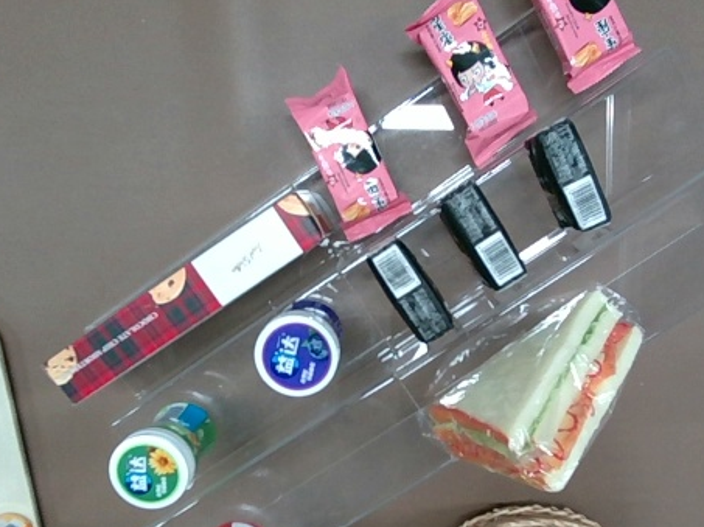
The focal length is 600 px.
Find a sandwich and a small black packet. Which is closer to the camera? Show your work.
Sandwich: pixel (524, 417), depth ≈ 31.8 cm
Small black packet: pixel (558, 154), depth ≈ 38.8 cm
Comparison: 31.8 < 38.8
Answer: sandwich
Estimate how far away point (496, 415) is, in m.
0.331
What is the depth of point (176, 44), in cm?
51.0
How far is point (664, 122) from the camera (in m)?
0.516
